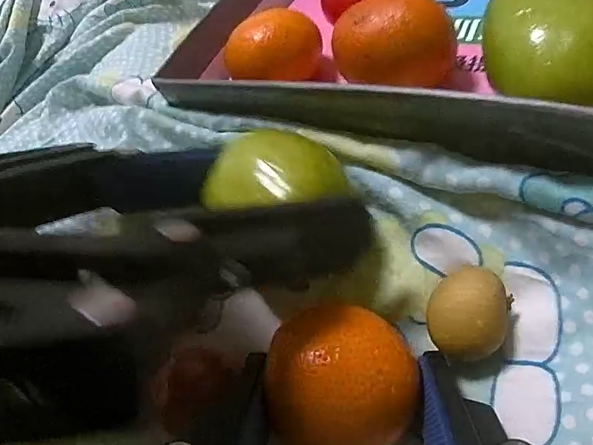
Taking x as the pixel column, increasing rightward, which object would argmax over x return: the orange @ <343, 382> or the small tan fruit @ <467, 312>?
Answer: the small tan fruit
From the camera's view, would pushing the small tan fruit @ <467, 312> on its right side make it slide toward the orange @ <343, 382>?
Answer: yes
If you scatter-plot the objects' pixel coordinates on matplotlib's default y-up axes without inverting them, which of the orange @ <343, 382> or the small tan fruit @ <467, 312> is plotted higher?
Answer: the orange
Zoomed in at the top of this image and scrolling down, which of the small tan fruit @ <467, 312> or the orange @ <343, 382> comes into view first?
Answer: the small tan fruit
